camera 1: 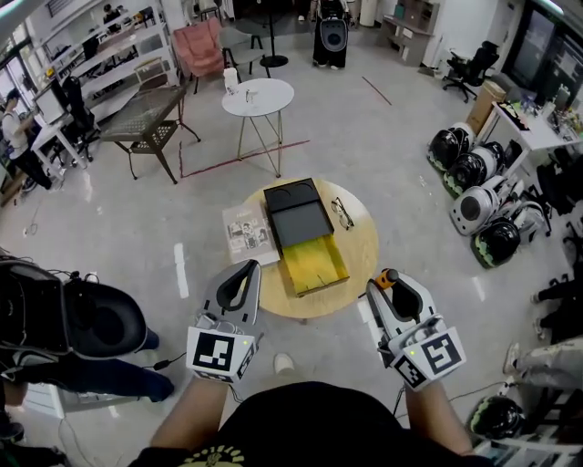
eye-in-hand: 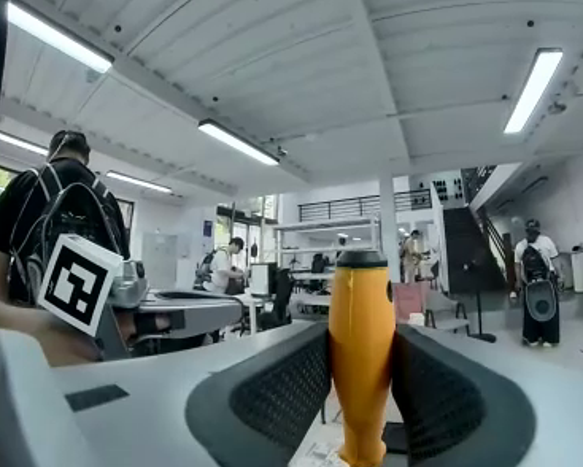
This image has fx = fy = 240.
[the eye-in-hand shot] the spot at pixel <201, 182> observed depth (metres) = 5.14
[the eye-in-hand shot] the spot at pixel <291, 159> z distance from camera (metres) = 4.05
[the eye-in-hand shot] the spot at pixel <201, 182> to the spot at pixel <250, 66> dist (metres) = 3.55
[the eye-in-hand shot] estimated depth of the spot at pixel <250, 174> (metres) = 4.79
